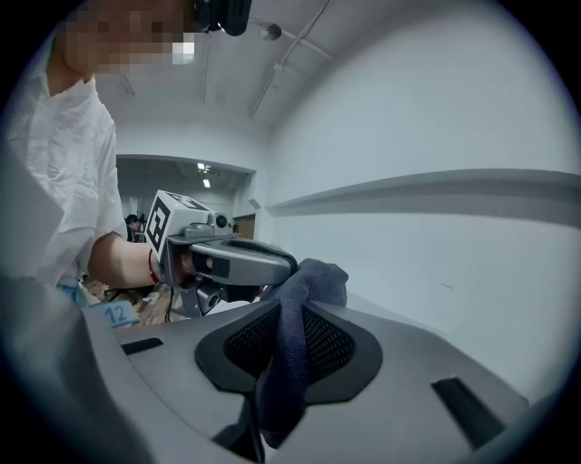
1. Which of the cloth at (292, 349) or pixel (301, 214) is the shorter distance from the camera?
cloth at (292, 349)
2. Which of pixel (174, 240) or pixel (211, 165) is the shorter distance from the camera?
pixel (174, 240)
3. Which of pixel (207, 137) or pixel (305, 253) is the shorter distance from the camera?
pixel (305, 253)
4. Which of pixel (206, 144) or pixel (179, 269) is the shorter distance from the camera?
pixel (179, 269)
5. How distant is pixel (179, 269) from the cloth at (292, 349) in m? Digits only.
0.14
